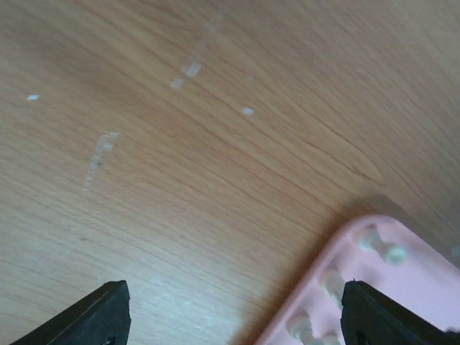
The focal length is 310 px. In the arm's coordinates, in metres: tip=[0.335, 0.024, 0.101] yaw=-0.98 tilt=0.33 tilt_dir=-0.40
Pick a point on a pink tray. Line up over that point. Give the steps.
Pink tray: pixel (424, 284)
Going straight down, the gripper lands at: (194, 213)
Error right in the image ≈ 0.179 m
Error up in the image ≈ -0.074 m
Image right, in the arm's axes = (cos(yaw), sin(yaw)) = (cos(-0.98), sin(-0.98)) = (0.557, -0.830)
Image up, in the arm's axes = (-sin(yaw), cos(yaw)) = (0.830, 0.557)
Move = error right * image right + error up * image up = 0.179 * (0.557, -0.830) + (-0.074) * (0.830, 0.557) = (0.038, -0.190) m
New position = tip + move = (0.335, 0.024) + (0.038, -0.190) = (0.373, -0.166) m
Length of the move = sqrt(0.038^2 + (-0.190)^2) = 0.194 m
Lined up already (within 0.02 m)? 0.194 >= 0.02, so no
